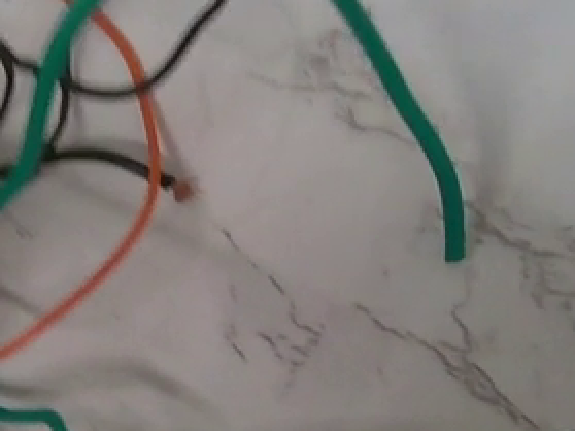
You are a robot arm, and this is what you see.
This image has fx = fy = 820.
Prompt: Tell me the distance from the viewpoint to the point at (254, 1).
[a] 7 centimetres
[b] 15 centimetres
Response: b

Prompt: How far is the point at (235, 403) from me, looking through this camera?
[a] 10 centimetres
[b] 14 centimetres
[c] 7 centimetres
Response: b

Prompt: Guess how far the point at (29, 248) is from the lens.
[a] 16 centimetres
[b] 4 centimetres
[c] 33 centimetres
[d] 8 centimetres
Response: a

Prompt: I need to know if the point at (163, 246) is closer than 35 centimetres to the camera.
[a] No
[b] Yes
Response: b

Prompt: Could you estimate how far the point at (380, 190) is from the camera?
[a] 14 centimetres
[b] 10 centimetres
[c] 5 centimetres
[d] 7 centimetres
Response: a

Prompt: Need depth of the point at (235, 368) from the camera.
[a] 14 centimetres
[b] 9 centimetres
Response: a

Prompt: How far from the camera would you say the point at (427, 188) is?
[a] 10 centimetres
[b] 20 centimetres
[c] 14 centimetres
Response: c

